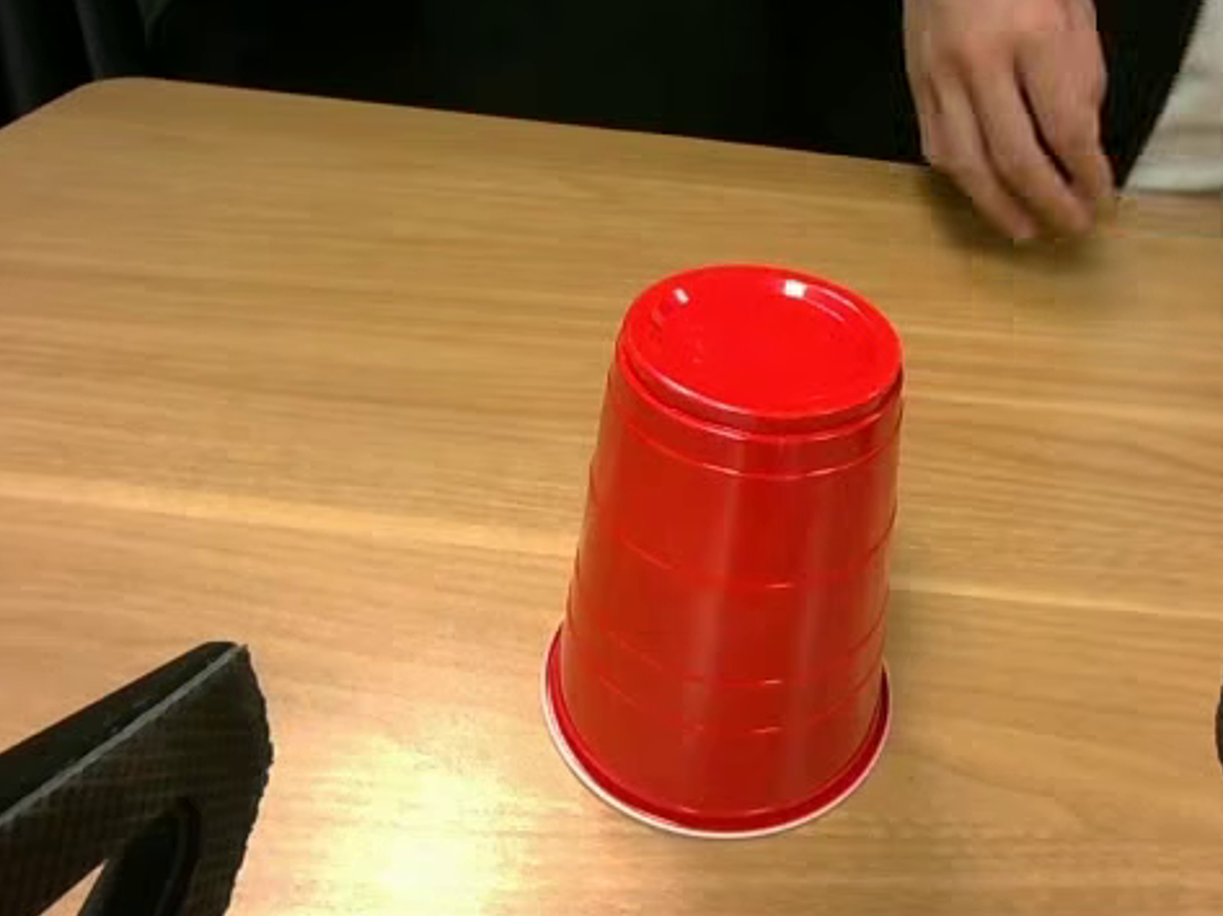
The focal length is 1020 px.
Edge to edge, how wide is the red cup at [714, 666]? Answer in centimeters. 7.0
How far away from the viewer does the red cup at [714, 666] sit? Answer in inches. 8.7
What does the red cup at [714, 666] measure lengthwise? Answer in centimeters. 13.5
